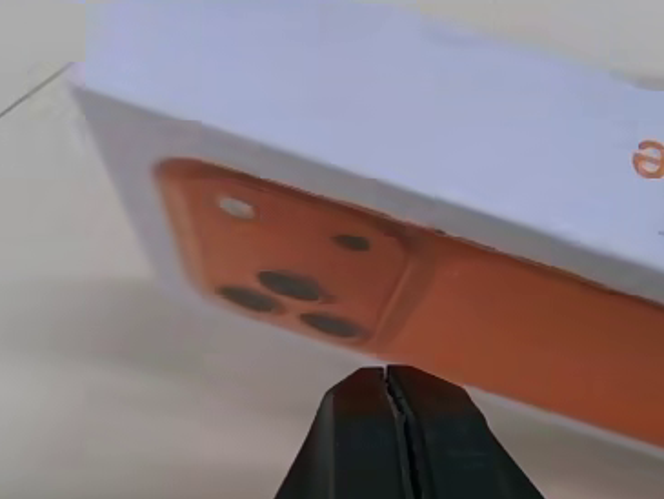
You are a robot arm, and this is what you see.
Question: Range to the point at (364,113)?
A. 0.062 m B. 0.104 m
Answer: B

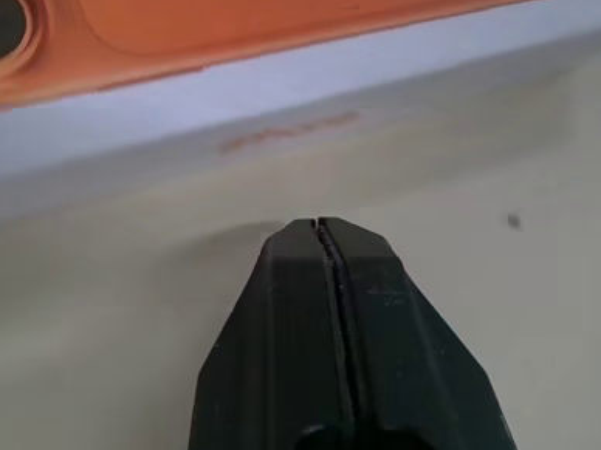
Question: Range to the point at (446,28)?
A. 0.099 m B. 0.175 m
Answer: A

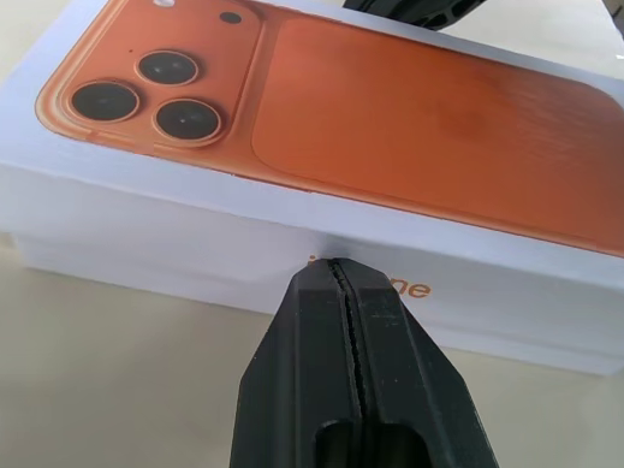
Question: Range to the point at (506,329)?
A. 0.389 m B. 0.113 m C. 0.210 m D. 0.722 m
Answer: B

